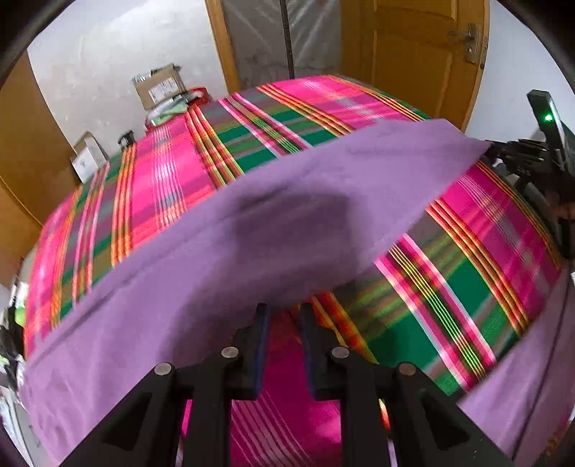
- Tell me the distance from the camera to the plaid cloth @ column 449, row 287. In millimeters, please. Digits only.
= 125
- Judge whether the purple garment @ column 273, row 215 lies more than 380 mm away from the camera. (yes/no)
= No.
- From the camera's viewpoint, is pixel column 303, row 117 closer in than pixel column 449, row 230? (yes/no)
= No.
